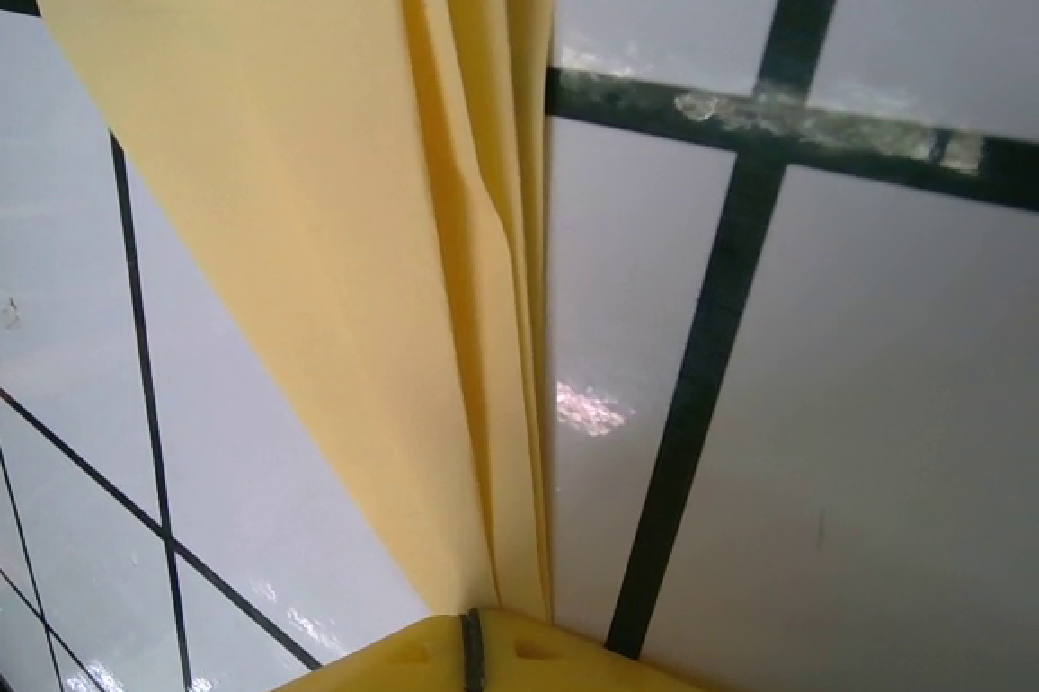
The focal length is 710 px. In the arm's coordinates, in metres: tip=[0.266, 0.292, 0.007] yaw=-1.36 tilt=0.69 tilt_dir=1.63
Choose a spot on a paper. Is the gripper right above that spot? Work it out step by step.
Paper: at (320, 205)
Where the gripper would land: (486, 648)
Error right in the image ≈ -0.016 m
Error up in the image ≈ 0.057 m
Image right, in the arm's axes = (cos(yaw), sin(yaw)) = (cos(-1.36), sin(-1.36)) = (0.209, -0.978)
Image up, in the arm's axes = (-sin(yaw), cos(yaw)) = (0.978, 0.209)
Move = error right · image right + error up · image up = -0.016 · (0.209, -0.978) + 0.057 · (0.978, 0.209) = (0.052, 0.028) m
Target = tip + move = (0.266, 0.292) + (0.052, 0.028) = (0.318, 0.320) m
Length of the move = √(0.052² + 0.028²) = 0.059 m
Lined up (within 0.02 m)? 0.059 ≥ 0.02, so no
